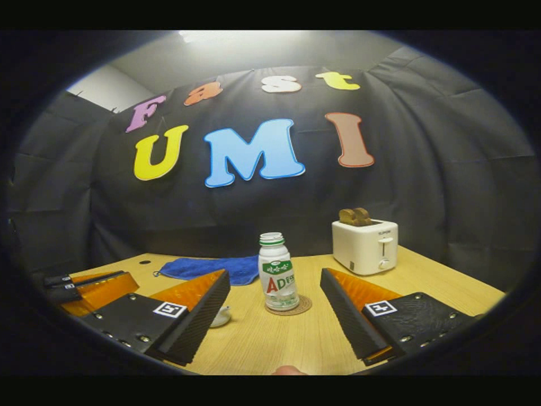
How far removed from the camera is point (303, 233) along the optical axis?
61.4cm

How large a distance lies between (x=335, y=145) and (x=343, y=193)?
0.675ft

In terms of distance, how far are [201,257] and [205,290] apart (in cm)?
65.8

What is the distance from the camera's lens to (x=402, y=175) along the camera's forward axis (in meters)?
0.548

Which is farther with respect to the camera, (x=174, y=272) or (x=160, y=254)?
(x=160, y=254)

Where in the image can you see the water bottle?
(278,278)

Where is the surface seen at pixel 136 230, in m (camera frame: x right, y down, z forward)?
(-0.679, 0.142, 0.640)

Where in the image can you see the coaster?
(301, 304)

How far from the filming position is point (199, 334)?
0.058 metres

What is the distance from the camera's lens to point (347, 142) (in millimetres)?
566

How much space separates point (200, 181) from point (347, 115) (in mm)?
695

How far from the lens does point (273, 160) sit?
600 mm

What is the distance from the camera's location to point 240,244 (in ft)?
2.092

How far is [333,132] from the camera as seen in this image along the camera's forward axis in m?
0.573

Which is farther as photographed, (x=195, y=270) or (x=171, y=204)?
(x=171, y=204)

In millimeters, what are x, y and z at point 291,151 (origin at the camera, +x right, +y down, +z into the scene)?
(78, -212, 593)

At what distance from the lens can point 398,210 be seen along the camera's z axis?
1.823ft

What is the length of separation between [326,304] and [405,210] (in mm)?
591
